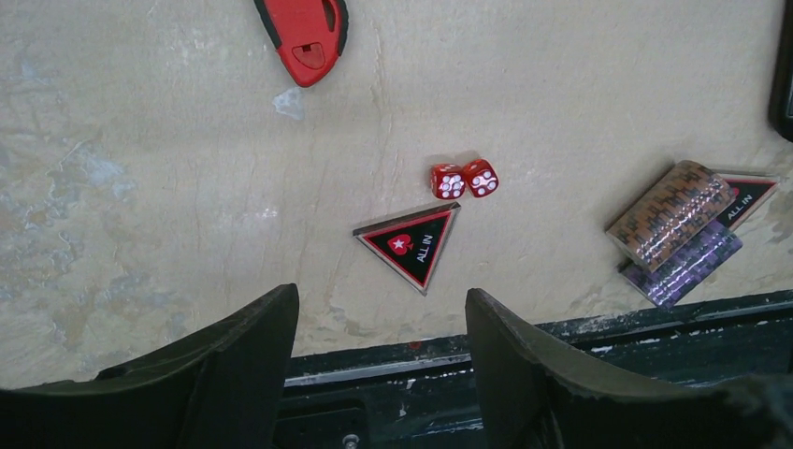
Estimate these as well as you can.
With respect to the gripper tips, the lateral displacement of the red die @ (480, 177) is 54 millimeters right.
The photo places the red die @ (480, 177) at a depth of 243 millimeters.
The straight-line distance between the gripper tips and the red knife is 133 millimeters.
Measured sideways from the fingers, the position of the triangular token @ (406, 240) is 10 millimeters right.
